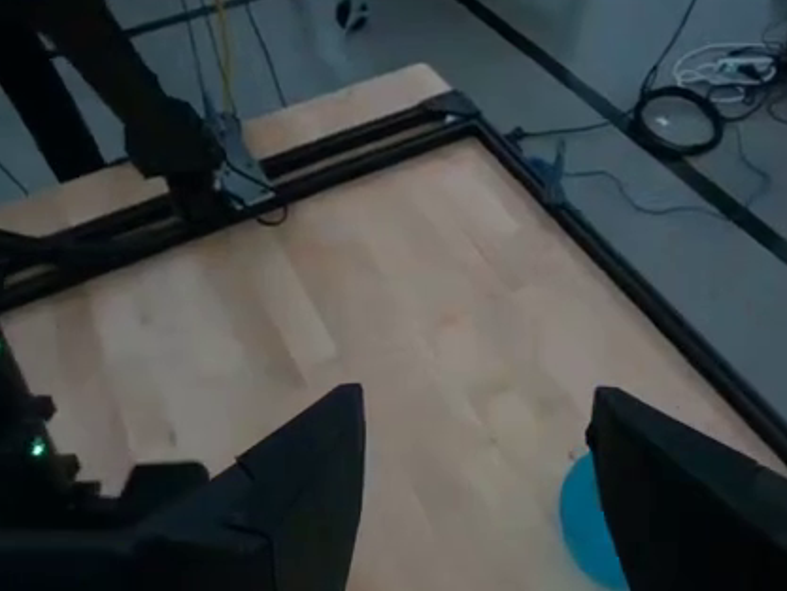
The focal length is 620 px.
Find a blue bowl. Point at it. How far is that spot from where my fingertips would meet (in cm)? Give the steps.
Where the fingertips would meet: at (470, 414), depth: about 10.9 cm
Blue bowl: at (586, 531), depth: about 51.1 cm
Ahead = object depth - fingertip depth = 51.1 - 10.9 = 40.2 cm
Right of the fingertips: about 13.5 cm
Down from the fingertips: about 16.7 cm
Distance = sqrt(ahead^2 + right^2 + down^2) = sqrt(40.2^2 + 13.5^2 + 16.7^2) = 45.6 cm
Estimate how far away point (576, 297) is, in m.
0.660
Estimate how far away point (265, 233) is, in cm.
73.1
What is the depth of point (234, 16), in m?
2.534
